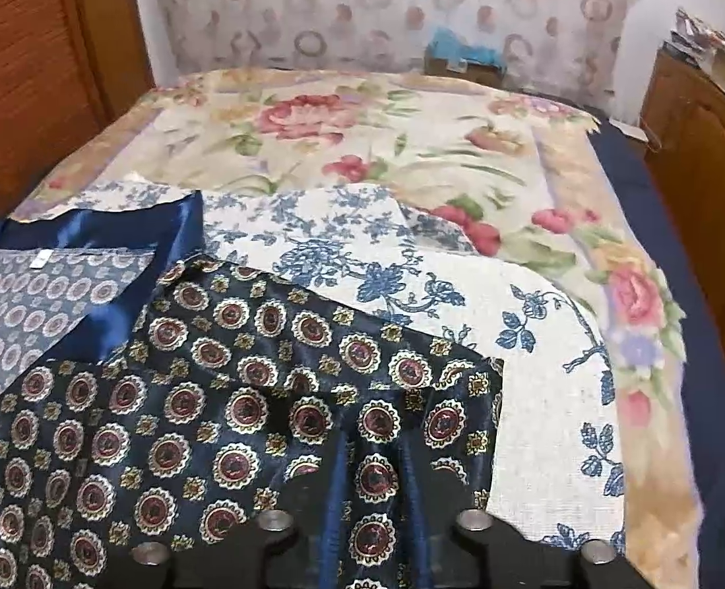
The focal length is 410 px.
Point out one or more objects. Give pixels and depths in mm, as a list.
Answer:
- floral bedspread [382,134]: 850 mm

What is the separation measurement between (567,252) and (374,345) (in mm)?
542

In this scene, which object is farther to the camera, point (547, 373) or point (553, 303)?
point (553, 303)

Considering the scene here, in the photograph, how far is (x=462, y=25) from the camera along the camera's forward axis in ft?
4.734

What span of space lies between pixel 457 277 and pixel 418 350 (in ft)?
0.156

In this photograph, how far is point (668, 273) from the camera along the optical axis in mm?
567

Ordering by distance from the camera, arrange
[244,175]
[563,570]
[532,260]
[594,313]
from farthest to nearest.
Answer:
[244,175]
[532,260]
[594,313]
[563,570]

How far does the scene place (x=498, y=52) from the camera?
1473 millimetres

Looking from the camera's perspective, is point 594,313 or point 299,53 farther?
point 299,53

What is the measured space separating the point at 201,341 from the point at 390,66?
73.42 inches

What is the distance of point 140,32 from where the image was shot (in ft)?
5.079

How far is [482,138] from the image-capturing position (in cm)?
83.9

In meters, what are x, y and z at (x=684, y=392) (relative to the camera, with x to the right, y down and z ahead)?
(0.438, 0.119, 0.413)

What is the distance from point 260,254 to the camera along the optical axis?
187mm

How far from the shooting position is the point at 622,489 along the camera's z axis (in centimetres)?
10.8

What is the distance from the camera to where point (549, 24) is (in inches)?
51.75

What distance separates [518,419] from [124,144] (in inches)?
41.87

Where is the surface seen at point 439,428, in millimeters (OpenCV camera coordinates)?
(24, 42, 122)
